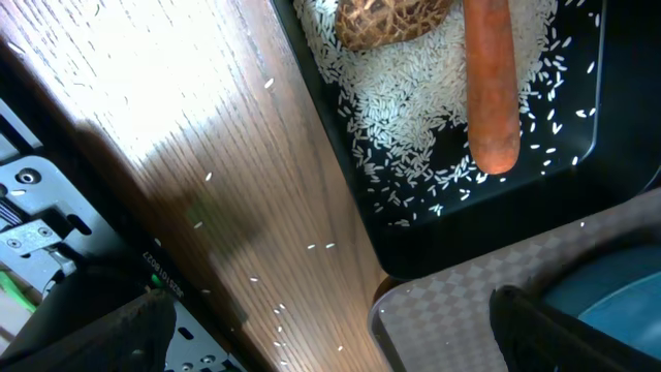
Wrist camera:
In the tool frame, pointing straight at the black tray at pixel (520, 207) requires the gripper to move down.
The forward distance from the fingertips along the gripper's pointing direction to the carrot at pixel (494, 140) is 114 millimetres.
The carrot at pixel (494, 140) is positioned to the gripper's right.
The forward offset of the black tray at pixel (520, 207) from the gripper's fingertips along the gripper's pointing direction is 140 millimetres.
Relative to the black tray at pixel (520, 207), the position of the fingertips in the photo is lower.
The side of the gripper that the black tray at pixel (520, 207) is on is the right.
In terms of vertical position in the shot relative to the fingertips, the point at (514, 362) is further down.
